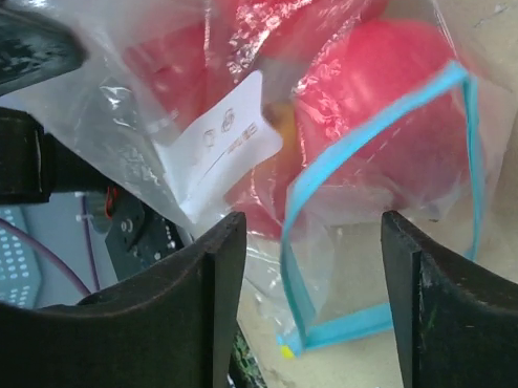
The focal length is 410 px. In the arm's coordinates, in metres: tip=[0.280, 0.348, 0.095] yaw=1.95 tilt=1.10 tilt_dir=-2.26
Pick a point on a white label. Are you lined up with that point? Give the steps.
White label: pixel (220, 143)
Going straight down, the gripper lands at: (424, 205)
Error right in the image ≈ -0.036 m
Error up in the image ≈ 0.028 m
Image right, in the arm's axes = (cos(yaw), sin(yaw)) = (cos(1.95), sin(1.95)) = (-0.370, 0.929)
Image up, in the arm's axes = (-sin(yaw), cos(yaw)) = (-0.929, -0.370)
Move = error right * image right + error up * image up = -0.036 * (-0.370, 0.929) + 0.028 * (-0.929, -0.370) = (-0.013, -0.044) m
Target = tip + move = (0.280, 0.348) + (-0.013, -0.044) = (0.267, 0.304) m
Length of the move = sqrt((-0.013)^2 + (-0.044)^2) = 0.046 m
Lined up (within 0.02 m)? 0.046 >= 0.02, so no
